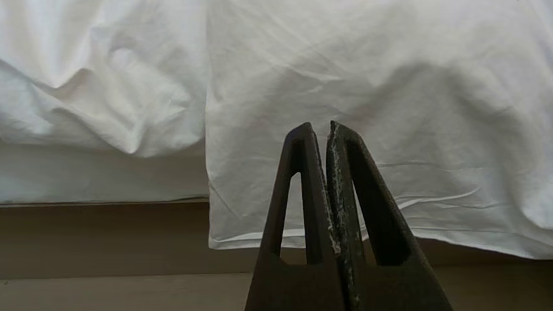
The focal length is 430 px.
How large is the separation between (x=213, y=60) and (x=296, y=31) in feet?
0.241

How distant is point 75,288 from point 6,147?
42.9 cm

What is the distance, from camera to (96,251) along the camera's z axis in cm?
77.6

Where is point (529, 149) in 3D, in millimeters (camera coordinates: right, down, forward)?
(204, -5, 334)

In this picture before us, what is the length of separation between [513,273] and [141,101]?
80.9 cm

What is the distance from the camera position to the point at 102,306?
0.796 meters

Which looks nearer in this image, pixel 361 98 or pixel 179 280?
pixel 361 98

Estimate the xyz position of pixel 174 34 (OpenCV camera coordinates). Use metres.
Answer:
(-0.088, -0.105, 0.374)

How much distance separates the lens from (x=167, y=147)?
39.6 cm

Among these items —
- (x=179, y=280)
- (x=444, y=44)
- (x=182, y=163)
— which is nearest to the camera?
(x=444, y=44)

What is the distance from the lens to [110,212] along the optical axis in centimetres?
69.4

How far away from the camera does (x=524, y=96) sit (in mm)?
315

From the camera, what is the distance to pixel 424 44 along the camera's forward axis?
0.301 m

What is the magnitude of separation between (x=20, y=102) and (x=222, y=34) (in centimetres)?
17.0

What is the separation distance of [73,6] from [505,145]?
1.244 feet

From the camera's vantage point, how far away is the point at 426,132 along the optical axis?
0.334 metres

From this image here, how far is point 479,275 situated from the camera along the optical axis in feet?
2.764

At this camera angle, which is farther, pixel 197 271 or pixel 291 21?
pixel 197 271

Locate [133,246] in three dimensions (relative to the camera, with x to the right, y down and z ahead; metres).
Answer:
(-0.253, 0.160, 0.766)

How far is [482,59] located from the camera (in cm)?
30.5

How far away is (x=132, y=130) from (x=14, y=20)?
12.5 centimetres

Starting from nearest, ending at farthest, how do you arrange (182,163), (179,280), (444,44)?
(444,44)
(182,163)
(179,280)

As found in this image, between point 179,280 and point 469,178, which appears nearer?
point 469,178
